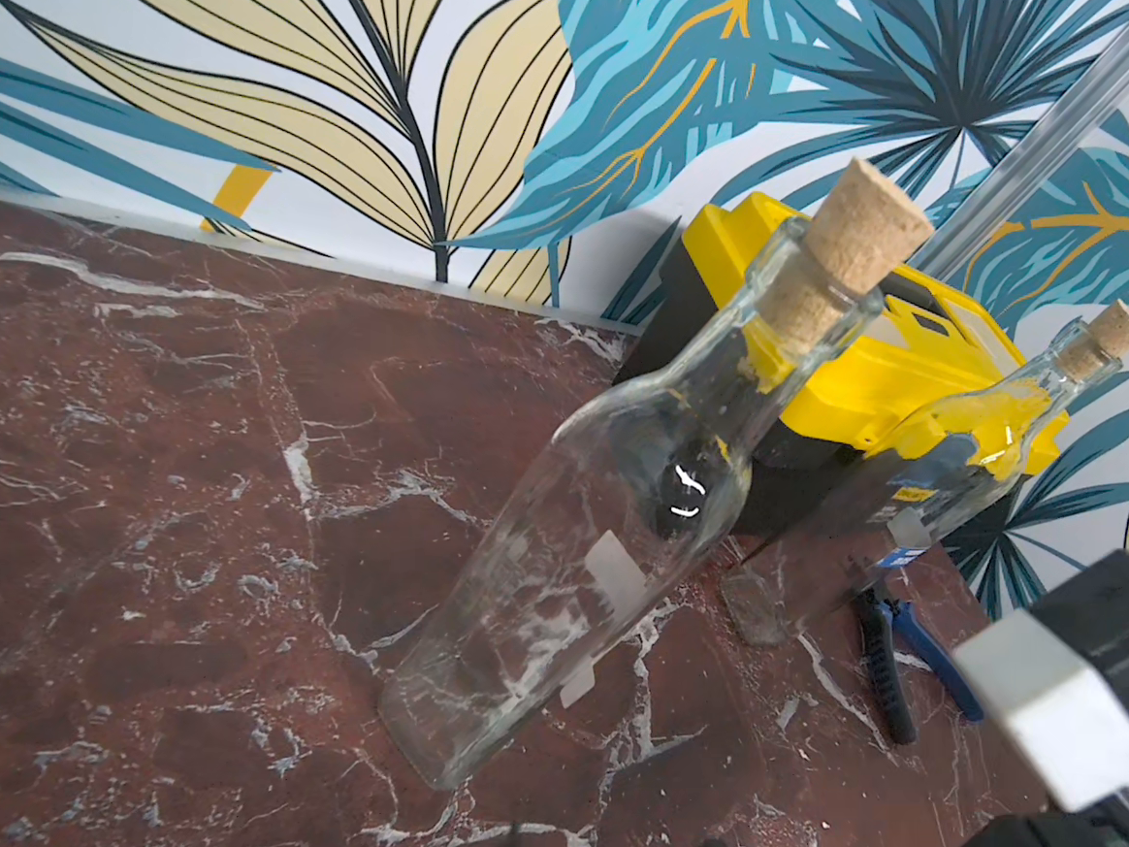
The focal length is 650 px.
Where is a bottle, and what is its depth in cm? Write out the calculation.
Pixel: (626, 499)
Endpoints: (579, 410), (721, 537)
Apparent size = sqrt((721 - 579)^2 + (537 - 410)^2) = 191 px
Real size: about 5.2 cm
Distance = focal length * real size / apparent size = 650 * 5.2 / 191 = 17.7 cm
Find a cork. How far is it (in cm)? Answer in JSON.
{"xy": [1117, 329], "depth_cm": 30.6}
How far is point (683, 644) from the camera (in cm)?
42.8
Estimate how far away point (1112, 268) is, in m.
0.64
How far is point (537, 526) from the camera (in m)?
0.20
